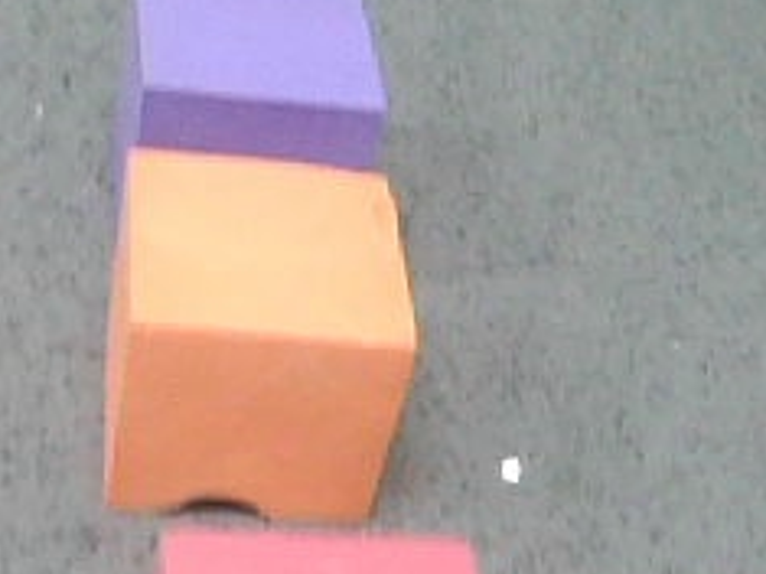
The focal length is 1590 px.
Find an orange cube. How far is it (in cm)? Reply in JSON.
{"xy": [262, 337], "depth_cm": 33.1}
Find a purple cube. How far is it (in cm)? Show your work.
Location: (249, 53)
Edges: (128, 65), (376, 65)
Span in pixels = 376 - 128 = 248 px
True span ≈ 6.3 cm
Depth = focal length × true span / span in pixels = 1590 × 6.3 / 248 = 40.4 cm
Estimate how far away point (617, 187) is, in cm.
49.3
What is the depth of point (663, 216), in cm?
48.6
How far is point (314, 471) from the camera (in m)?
0.363
